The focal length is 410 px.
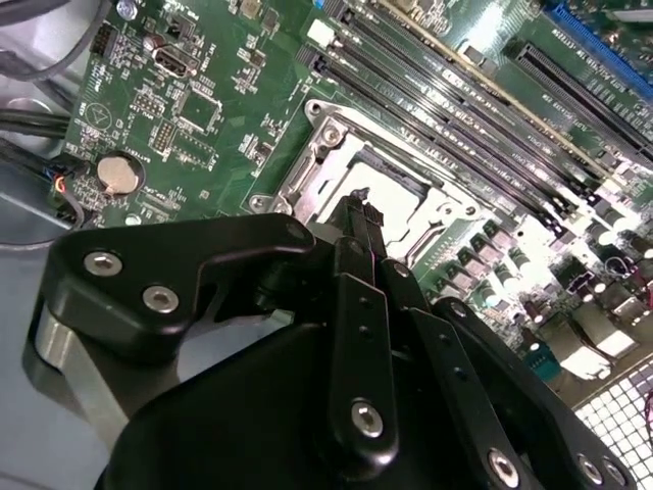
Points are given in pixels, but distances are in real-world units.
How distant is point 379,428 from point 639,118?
20.0 cm

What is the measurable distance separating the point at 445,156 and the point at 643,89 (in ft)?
0.279

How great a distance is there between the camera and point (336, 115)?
18.1cm

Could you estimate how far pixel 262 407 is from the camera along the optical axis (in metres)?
0.067

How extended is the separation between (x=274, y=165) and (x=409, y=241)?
0.260 feet

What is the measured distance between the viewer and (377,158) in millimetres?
193

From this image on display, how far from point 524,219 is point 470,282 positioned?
0.045m

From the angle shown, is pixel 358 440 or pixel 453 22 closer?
pixel 358 440

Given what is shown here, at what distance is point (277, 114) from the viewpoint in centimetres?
18.7

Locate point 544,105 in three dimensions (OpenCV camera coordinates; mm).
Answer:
(100, -62, 182)

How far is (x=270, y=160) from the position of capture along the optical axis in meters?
0.198

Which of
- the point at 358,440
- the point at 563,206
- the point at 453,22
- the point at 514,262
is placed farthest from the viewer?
the point at 514,262

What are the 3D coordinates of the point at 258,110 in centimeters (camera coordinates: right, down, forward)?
(-3.1, -6.1, 18.6)

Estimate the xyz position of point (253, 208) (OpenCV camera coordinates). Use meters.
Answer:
(-0.037, -0.017, 0.210)

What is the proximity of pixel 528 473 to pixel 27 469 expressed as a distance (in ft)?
0.487

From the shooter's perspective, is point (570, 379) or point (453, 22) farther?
point (570, 379)

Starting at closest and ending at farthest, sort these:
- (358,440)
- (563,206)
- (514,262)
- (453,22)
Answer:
(358,440) < (453,22) < (563,206) < (514,262)

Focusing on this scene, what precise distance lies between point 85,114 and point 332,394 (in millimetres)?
189

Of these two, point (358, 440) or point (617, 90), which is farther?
point (617, 90)

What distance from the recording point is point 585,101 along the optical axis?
171mm

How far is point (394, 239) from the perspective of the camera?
8.29 inches

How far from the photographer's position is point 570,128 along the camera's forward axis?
0.610 feet

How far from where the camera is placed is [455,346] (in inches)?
3.69
